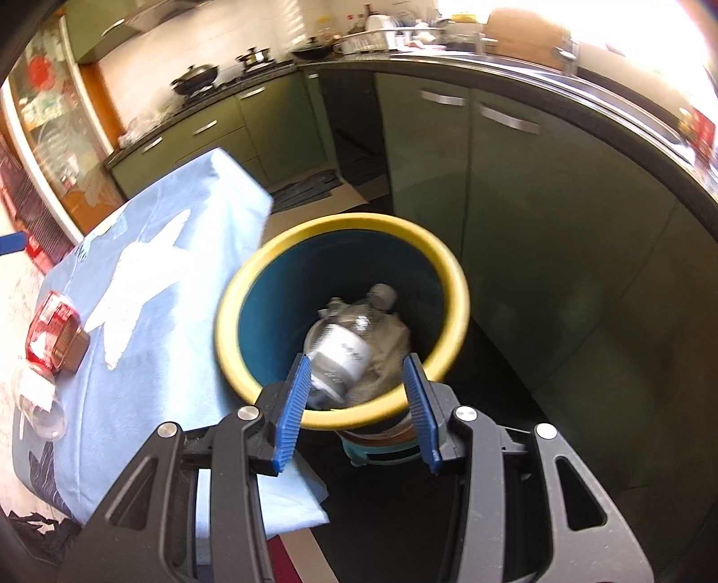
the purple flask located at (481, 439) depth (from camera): Not in view
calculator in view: No
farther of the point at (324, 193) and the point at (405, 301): The point at (324, 193)
